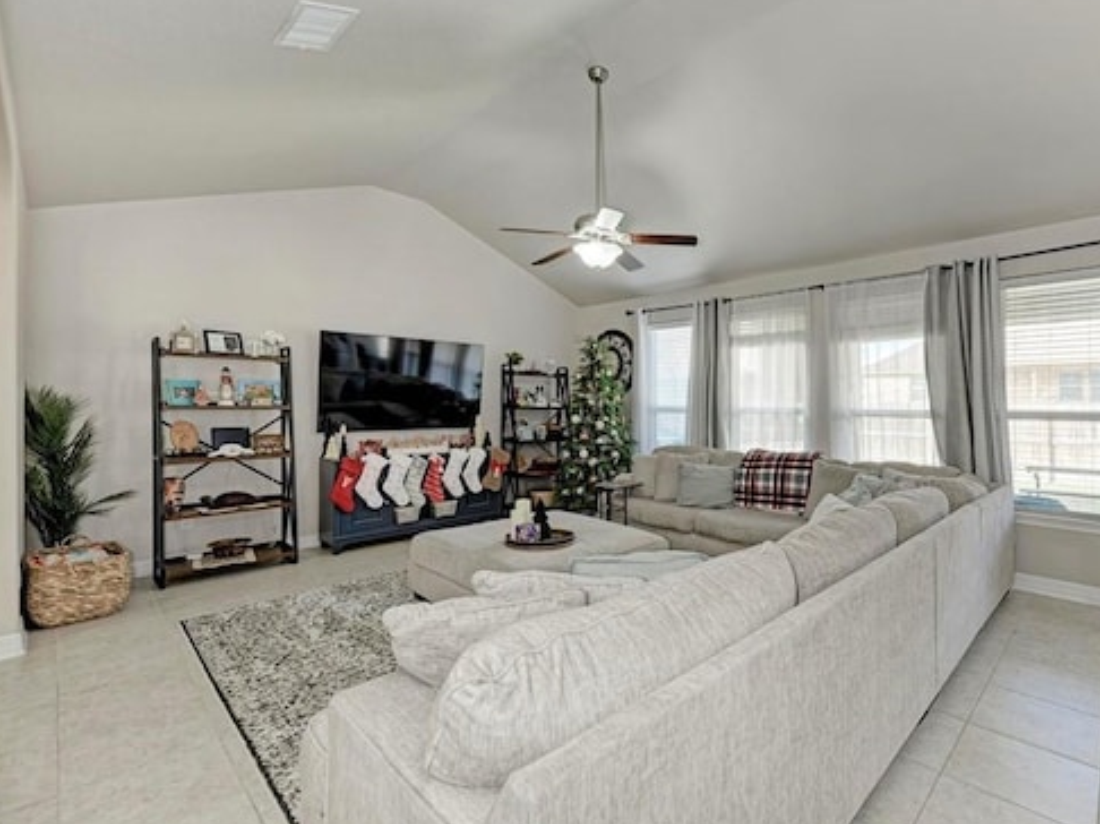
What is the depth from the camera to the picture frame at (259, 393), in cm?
474.6
